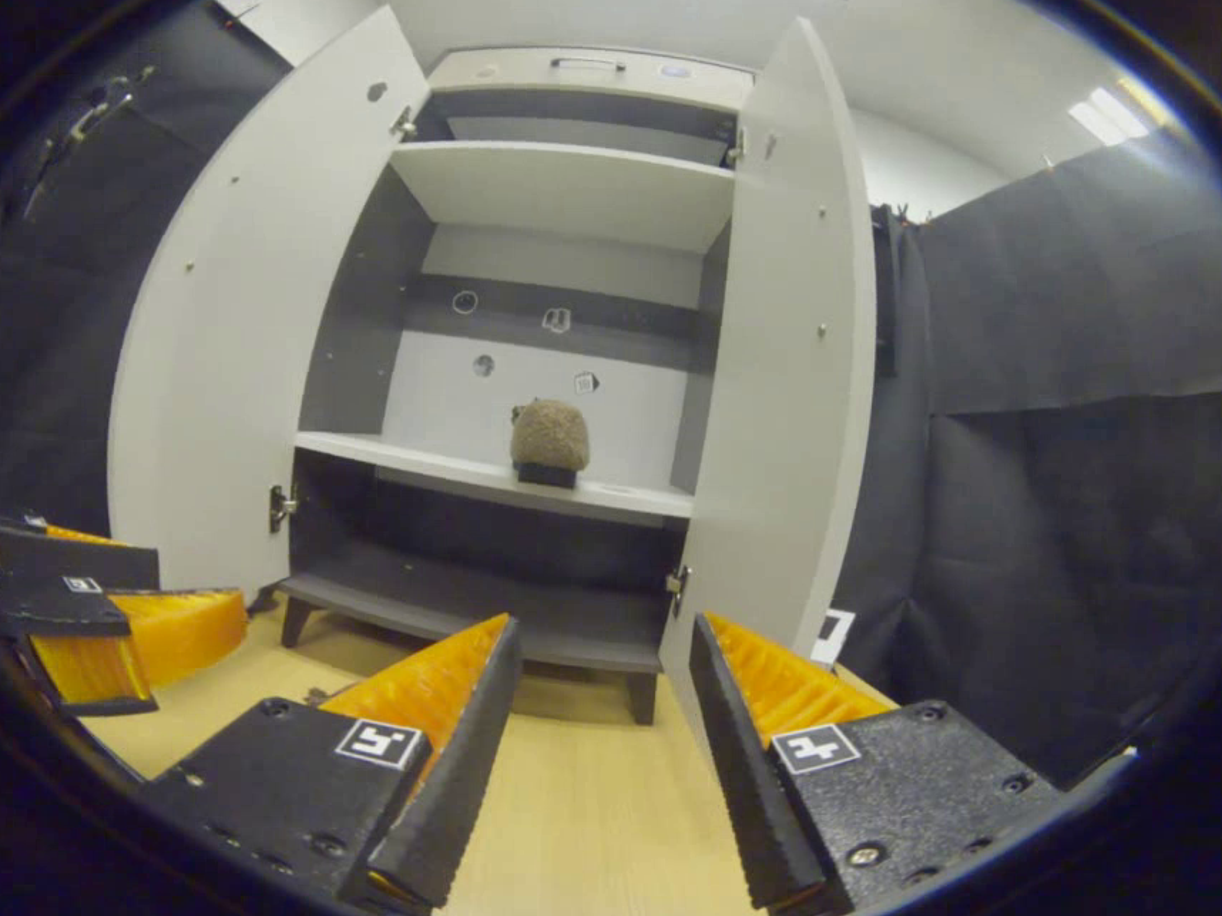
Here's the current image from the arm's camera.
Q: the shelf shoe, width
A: Approximately 7.2 cm.
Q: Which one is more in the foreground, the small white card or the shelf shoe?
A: The closer one is the shelf shoe.
